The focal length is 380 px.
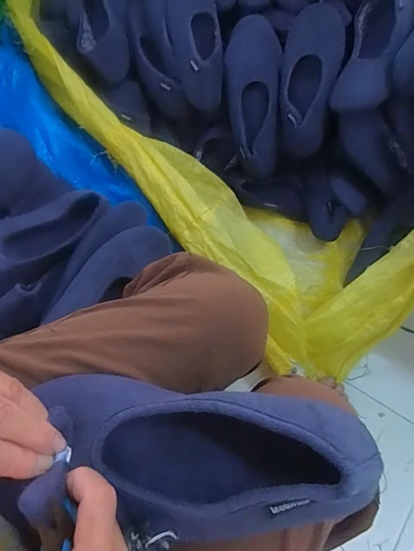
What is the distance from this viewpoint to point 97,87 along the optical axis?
76.3cm

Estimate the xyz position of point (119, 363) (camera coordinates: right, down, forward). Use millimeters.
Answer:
(-67, 69, 285)

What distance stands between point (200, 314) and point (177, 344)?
0.031m

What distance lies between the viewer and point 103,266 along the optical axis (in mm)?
504

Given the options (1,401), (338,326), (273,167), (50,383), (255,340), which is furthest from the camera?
(273,167)

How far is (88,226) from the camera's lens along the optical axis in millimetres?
513

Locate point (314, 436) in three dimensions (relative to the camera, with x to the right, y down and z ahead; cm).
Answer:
(5.8, 8.8, 20.6)

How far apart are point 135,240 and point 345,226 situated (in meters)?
0.494

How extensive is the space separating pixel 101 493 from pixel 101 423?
43 millimetres

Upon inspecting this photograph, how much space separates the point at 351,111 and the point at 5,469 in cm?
74.6

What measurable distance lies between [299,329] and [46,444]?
500 millimetres

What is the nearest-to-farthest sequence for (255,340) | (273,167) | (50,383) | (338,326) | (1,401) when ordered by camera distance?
(1,401) → (50,383) → (255,340) → (338,326) → (273,167)

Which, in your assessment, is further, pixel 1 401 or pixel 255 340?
pixel 255 340

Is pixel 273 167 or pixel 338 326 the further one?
pixel 273 167

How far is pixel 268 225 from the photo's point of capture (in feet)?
2.709

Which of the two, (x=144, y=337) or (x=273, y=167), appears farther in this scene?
(x=273, y=167)

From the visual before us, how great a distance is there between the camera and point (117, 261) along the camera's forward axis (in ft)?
1.671

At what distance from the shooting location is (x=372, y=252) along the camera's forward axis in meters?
0.744

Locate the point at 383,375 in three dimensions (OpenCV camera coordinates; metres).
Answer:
(0.348, 0.198, 0.753)

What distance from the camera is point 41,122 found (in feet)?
2.184

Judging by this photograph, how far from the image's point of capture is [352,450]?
0.207 metres

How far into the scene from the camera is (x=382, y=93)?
0.677 m

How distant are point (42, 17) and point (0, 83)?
0.279 m
